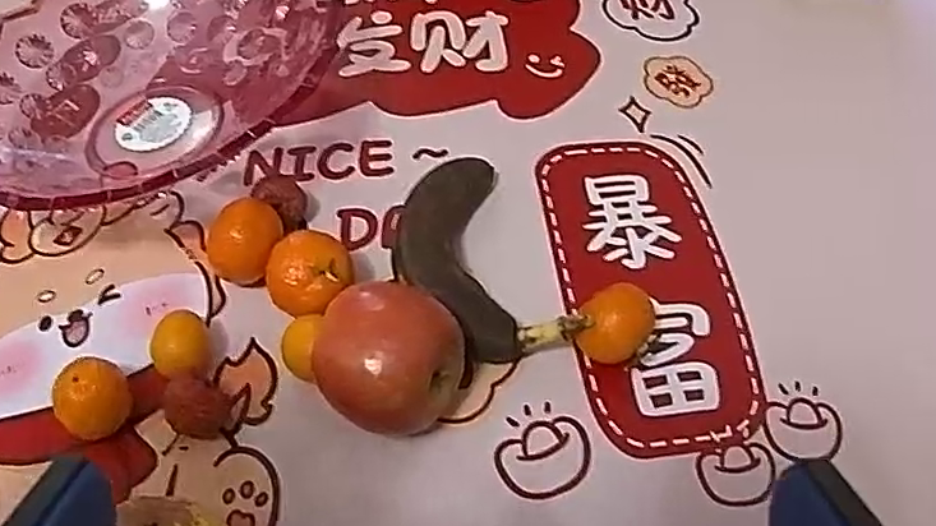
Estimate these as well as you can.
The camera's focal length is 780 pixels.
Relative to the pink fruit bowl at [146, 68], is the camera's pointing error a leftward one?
no
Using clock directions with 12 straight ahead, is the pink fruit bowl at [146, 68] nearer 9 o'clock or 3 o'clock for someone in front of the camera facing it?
3 o'clock
